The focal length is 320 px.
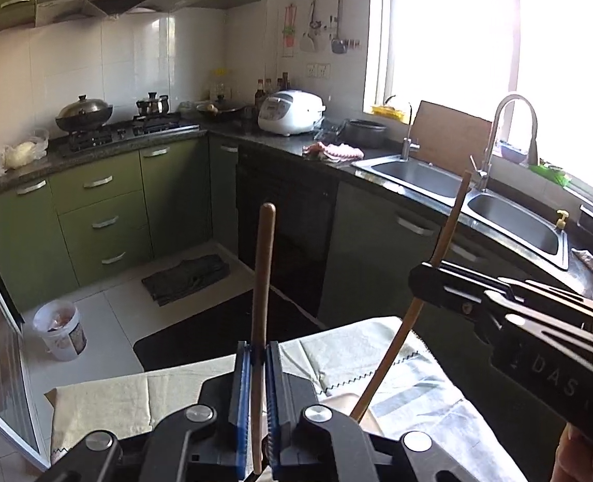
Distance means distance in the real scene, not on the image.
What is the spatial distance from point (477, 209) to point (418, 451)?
1.139 meters

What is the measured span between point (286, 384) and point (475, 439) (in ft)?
1.423

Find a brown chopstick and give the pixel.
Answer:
[262,287]

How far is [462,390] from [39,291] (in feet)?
6.393

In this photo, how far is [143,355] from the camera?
1.217m

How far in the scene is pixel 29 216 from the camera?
3.509 ft

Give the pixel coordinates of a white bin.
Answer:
[62,328]

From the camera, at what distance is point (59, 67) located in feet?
4.084

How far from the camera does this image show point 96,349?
46.91 inches

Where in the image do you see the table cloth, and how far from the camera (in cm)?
[103,406], 33.3 cm

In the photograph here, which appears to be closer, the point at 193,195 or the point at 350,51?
the point at 350,51

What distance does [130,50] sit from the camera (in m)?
1.514

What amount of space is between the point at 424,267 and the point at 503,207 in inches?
45.22

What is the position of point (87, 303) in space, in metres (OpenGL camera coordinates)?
(-1.115, -0.318, -1.422)

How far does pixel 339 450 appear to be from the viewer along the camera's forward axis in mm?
62

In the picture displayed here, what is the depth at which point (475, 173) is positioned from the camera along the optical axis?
1.082 metres

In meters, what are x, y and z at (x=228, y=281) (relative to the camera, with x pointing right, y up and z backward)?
(-0.371, -0.221, -1.720)

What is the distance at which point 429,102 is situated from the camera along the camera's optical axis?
1.275m

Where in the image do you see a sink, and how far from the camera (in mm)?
[512,219], 1001 mm

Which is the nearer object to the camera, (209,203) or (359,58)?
(359,58)

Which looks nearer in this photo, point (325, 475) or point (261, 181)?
point (325, 475)
